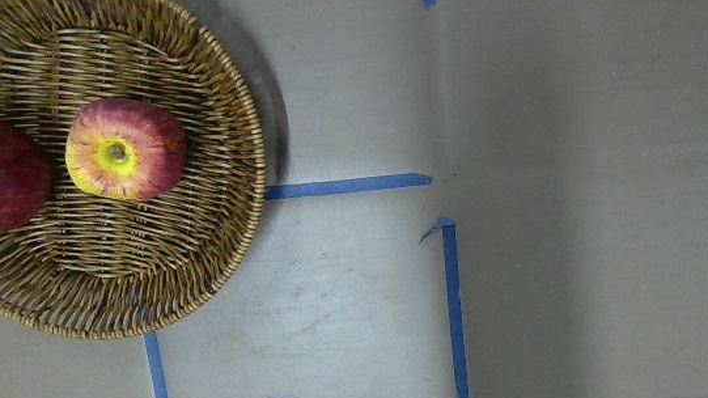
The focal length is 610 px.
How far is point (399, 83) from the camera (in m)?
0.431
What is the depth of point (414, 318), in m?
0.466
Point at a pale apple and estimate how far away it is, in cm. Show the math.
Pixel: (126, 143)
Opposite edges: (125, 100), (125, 199)
Size in pixels = 199 − 100 = 99 px
Real size ≈ 6.1 cm
Distance = focal length × real size ÷ size in pixels = 610 × 6.1 ÷ 99 = 37.6 cm
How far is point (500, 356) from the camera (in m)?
0.473
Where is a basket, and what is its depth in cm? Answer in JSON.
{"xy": [97, 267], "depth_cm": 45.0}
